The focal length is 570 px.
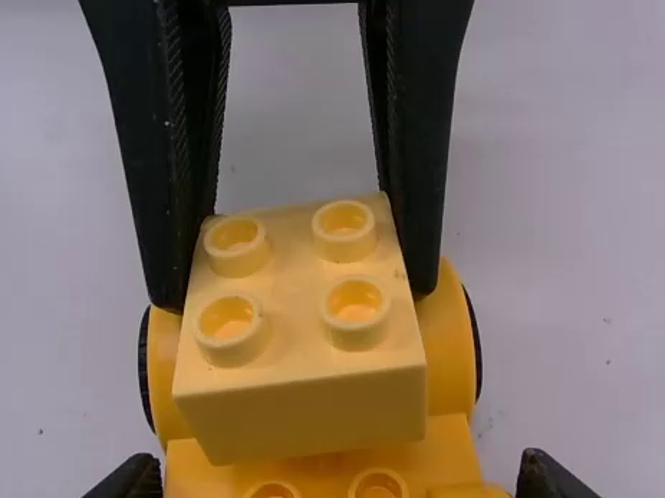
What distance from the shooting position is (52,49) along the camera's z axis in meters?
0.222

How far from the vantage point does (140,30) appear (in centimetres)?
7.8

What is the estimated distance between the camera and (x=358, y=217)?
90mm

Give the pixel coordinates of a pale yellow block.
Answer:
(303, 419)

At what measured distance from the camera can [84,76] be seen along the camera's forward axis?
0.208 meters

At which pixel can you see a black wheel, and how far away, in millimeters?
[477, 352], 104 millimeters

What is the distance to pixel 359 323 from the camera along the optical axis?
0.073 metres

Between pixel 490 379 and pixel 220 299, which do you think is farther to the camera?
pixel 490 379

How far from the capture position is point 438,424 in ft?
0.315

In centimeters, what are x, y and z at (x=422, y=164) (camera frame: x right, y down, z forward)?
(1.3, -1.2, 8.4)

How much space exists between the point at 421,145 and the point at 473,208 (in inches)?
3.11

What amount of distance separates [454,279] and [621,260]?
2.62 inches

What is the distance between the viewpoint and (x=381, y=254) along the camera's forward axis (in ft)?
0.285

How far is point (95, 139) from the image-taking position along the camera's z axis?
183 millimetres

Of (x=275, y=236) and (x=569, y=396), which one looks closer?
(x=275, y=236)

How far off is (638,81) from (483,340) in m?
0.131

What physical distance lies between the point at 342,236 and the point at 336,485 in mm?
40

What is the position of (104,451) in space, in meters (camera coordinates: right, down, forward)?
(-0.047, 0.041, 0.112)

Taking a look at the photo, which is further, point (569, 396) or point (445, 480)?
point (569, 396)
